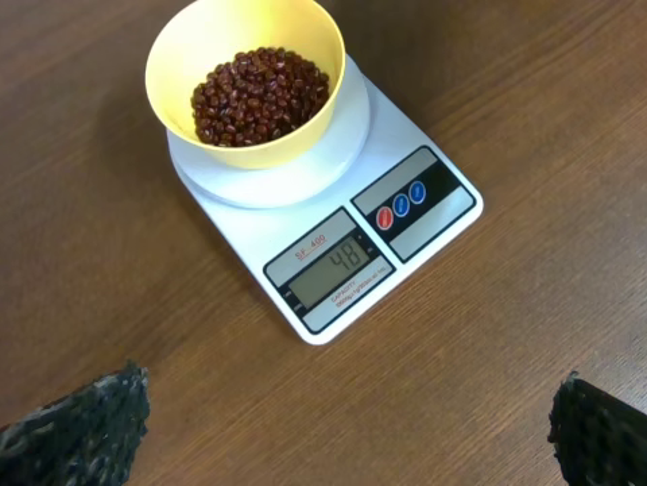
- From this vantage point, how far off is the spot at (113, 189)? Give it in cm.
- 34.5 centimeters
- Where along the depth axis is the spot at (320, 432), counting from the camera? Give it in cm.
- 27.0 centimeters
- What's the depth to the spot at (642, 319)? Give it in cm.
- 26.8 centimeters
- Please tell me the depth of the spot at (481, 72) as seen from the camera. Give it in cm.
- 34.3 centimeters
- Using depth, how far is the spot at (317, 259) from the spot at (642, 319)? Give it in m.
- 0.216 meters
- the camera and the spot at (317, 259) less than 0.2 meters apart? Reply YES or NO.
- NO
